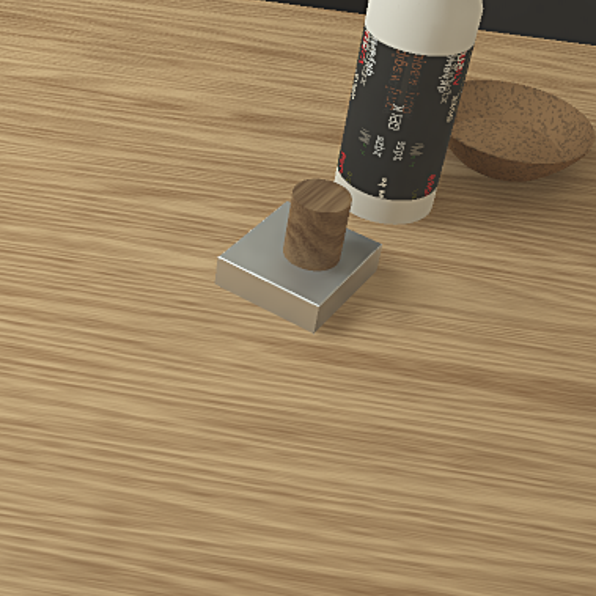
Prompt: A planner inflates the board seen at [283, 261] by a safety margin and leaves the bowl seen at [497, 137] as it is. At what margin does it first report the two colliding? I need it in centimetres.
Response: 10.1cm

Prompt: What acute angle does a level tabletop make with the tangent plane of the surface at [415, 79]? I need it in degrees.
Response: 90 deg

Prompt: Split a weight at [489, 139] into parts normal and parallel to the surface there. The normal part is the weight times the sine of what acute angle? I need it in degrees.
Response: 90 deg

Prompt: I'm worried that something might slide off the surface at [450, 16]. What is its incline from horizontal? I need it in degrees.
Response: 68 deg

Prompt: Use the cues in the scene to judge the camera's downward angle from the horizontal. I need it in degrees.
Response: 38 deg

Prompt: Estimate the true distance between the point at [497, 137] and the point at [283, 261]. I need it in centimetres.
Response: 20.0cm

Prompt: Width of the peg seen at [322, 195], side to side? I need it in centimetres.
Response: 2.7cm

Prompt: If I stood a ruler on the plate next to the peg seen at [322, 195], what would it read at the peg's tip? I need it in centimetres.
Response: 3.3cm

